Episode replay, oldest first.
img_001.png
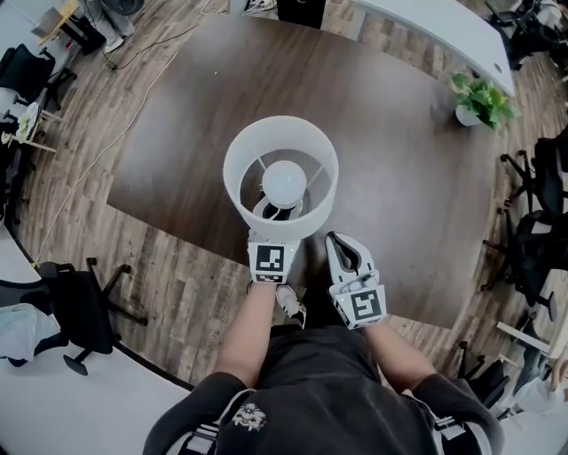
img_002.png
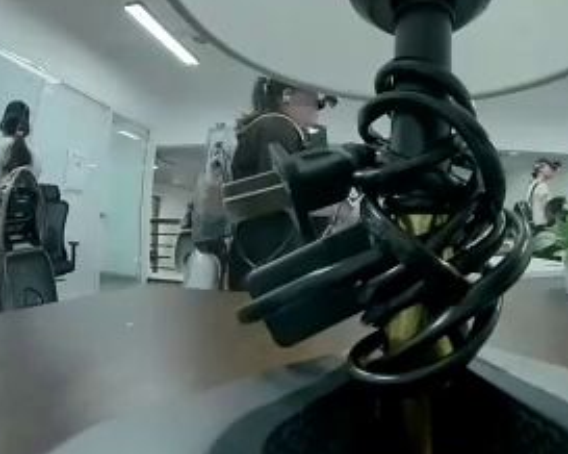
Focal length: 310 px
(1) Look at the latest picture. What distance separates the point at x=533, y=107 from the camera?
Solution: 358cm
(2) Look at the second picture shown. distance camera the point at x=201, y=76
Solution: 475cm
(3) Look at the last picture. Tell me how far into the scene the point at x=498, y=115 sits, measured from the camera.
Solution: 379cm
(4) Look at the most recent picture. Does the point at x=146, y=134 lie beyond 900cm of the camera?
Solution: nope
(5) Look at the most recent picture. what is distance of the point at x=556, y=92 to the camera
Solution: 340cm
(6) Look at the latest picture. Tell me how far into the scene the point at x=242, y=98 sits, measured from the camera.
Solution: 465cm
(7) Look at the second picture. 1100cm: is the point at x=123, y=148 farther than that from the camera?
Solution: nope
